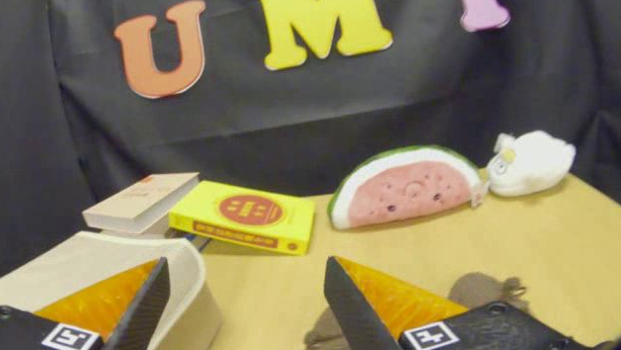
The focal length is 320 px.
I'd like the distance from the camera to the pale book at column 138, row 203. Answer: 0.592 meters.
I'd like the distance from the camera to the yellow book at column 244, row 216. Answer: 0.578 meters.
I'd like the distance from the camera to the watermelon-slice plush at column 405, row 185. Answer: 0.566 meters.
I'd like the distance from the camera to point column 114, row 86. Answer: 0.863 meters.
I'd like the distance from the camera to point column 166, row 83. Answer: 0.852 meters.
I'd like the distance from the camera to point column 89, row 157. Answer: 0.951 meters.
